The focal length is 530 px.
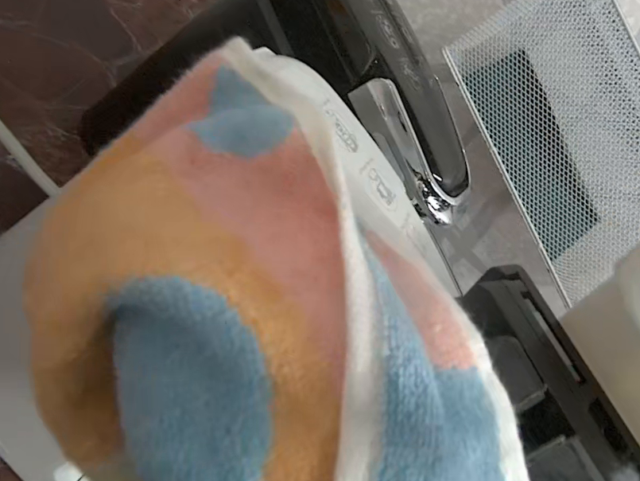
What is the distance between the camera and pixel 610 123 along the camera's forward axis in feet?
1.890

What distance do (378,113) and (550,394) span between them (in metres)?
0.216

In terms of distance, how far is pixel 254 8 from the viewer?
351 mm

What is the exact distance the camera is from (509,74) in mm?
563

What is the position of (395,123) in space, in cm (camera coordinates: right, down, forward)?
(4.9, -6.7, 32.5)

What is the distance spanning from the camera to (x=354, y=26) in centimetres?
32.4

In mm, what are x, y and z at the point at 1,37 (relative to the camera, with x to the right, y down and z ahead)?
(-223, -139, 435)

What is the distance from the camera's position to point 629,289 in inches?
4.50

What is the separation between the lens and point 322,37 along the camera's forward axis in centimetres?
33.3

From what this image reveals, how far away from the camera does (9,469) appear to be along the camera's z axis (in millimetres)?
333

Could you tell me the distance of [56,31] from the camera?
1.545 ft

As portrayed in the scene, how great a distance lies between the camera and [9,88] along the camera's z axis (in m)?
0.425

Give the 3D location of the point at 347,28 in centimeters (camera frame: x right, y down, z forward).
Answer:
(1.9, -12.1, 32.4)
